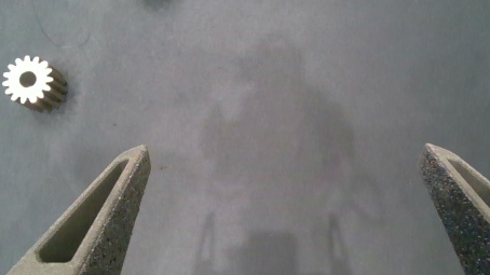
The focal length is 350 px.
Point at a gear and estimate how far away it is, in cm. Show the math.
Position in the image: (36, 83)
Edges: (25, 106), (45, 62)
Size in the image = √((45 - 25)² + (106 - 62)²) = 48 px
Physical size ≈ 4.1 cm
Distance from the camera = focal length · physical size / size in the image = 350 · 4.1 / 48 = 29.9 cm
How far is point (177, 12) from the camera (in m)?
0.326
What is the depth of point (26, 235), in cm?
30.0
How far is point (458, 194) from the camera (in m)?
0.100
